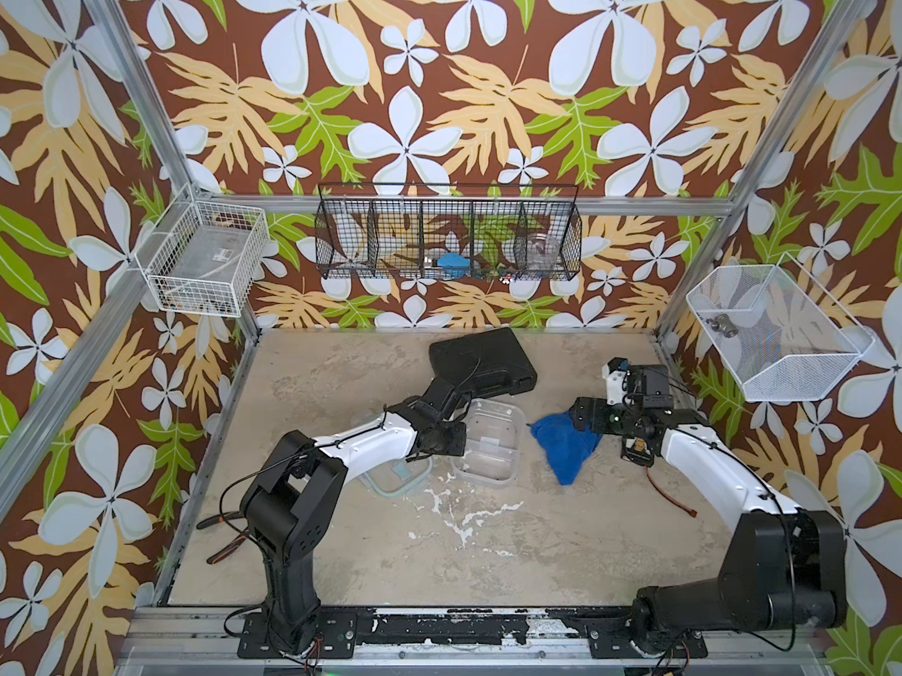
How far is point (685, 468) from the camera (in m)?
0.581
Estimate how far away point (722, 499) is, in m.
0.506
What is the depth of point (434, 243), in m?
1.007
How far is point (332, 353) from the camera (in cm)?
118.5
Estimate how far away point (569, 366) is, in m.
1.147
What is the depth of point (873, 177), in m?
0.659
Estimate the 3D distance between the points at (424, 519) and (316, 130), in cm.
81.4
